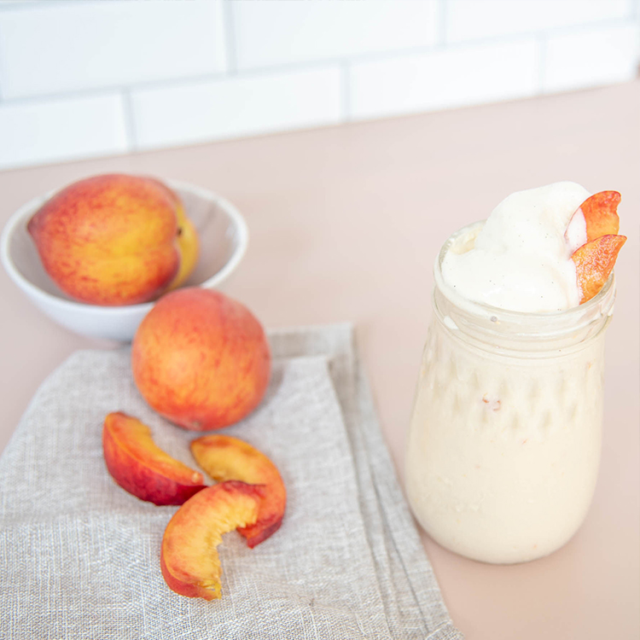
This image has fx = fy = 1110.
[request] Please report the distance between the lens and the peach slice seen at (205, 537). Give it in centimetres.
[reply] 47.9 centimeters.
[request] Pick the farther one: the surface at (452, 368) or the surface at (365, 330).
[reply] I'd go with the surface at (365, 330).
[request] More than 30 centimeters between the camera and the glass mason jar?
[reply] yes
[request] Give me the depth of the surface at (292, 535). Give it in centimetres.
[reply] It's about 50.1 centimeters away.
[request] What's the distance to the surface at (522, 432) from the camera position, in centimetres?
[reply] About 44.3 centimeters from the camera.
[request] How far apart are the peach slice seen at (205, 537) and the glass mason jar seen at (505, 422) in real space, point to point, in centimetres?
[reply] About 13.9 centimeters.
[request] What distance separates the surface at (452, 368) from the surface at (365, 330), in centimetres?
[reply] ~19.1 centimeters
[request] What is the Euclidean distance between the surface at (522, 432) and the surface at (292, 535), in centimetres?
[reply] Roughly 12.1 centimeters in a straight line.
